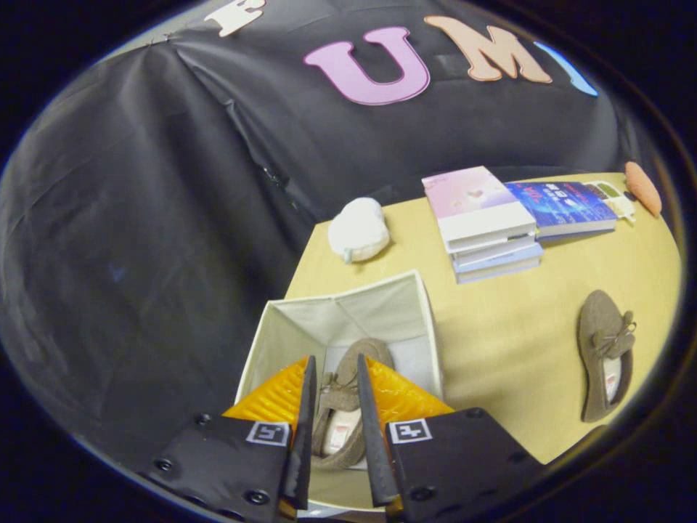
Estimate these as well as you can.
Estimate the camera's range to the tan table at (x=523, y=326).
27.9 centimeters.
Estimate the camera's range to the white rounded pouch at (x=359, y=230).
47.5 centimeters.
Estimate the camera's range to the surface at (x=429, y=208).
58.0 centimeters.
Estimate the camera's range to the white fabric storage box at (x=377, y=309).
27.5 centimeters.
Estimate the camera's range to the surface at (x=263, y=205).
71.0 centimeters.
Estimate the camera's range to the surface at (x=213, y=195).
55.4 centimeters.
